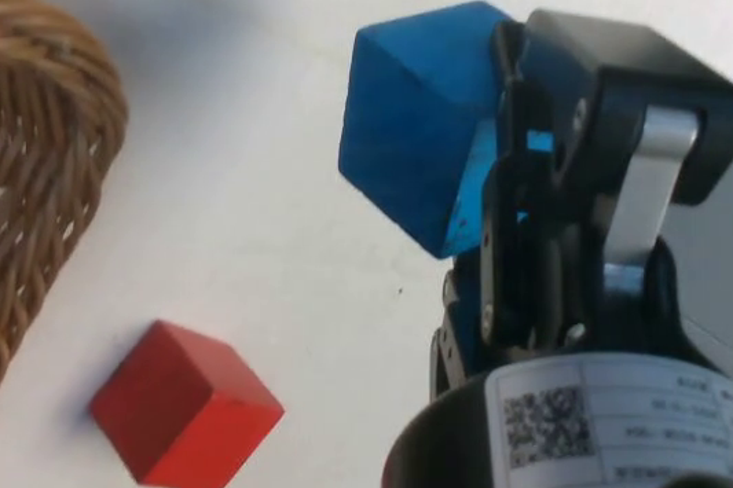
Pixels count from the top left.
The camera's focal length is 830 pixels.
Suppose the red cube at (183, 408) were placed in the basket weave's spot. Would it appear larger in the camera image than it does now?
Answer:
yes
Scanning the photo from top to bottom, which of the basket weave or the red cube at (183, 408) would you reach first?
Answer:
the basket weave
